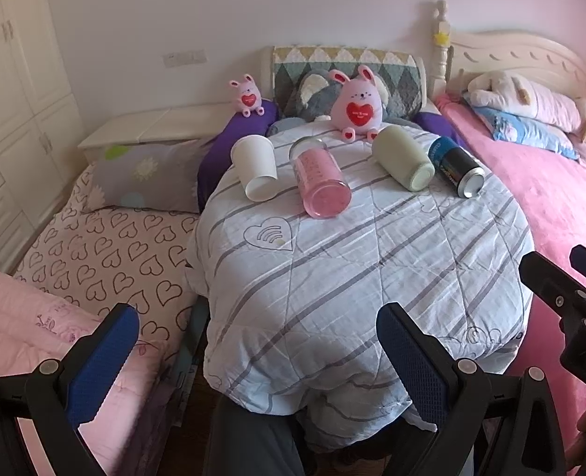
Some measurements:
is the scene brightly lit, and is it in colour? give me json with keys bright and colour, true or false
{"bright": true, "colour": true}
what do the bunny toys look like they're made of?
soft plush fabric
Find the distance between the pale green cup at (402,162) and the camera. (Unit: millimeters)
Approx. 432 mm
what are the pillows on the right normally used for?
resting your head on
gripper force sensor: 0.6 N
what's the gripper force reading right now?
the gripper force sensor reads 0.6 N.
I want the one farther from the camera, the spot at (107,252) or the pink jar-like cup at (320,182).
The spot at (107,252)
